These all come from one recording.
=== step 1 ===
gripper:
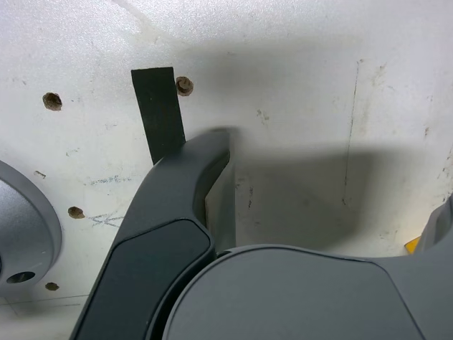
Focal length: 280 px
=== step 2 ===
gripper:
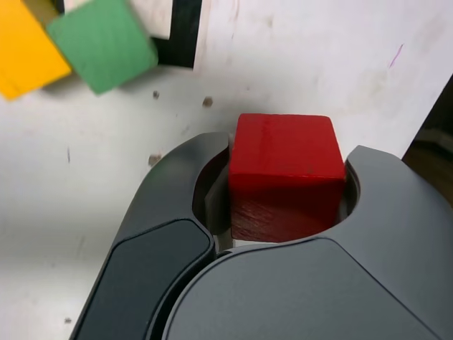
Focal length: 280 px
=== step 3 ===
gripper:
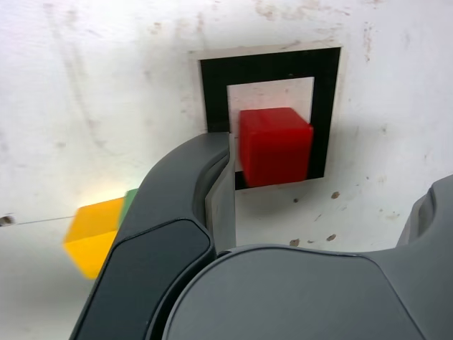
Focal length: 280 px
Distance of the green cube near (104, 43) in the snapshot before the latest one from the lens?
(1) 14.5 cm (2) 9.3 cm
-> (1) 14.5 cm
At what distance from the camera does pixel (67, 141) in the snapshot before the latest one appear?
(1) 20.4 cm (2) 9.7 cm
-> (1) 20.4 cm
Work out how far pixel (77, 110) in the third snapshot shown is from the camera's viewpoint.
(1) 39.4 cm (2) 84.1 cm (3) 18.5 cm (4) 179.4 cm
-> (3) 18.5 cm
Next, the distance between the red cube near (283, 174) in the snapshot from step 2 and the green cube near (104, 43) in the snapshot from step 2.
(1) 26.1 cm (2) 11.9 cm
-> (2) 11.9 cm
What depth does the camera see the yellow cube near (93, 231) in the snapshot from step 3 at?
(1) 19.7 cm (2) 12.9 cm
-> (1) 19.7 cm
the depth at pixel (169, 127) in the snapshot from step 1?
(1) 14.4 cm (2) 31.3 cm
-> (1) 14.4 cm
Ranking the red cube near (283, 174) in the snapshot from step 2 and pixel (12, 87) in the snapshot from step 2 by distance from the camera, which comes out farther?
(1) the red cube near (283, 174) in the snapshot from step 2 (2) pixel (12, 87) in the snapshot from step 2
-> (2) pixel (12, 87) in the snapshot from step 2
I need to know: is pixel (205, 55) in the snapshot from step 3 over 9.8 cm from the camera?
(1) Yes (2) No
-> (1) Yes
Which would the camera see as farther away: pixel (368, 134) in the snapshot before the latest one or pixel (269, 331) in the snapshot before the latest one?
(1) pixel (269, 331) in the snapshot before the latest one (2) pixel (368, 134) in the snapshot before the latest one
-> (2) pixel (368, 134) in the snapshot before the latest one
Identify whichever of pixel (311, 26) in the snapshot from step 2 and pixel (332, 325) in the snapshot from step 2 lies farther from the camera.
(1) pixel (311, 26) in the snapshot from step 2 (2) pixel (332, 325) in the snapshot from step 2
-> (1) pixel (311, 26) in the snapshot from step 2
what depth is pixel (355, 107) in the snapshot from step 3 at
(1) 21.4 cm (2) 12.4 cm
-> (1) 21.4 cm
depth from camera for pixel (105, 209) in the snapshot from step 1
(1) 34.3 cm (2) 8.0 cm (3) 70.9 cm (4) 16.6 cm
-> (4) 16.6 cm
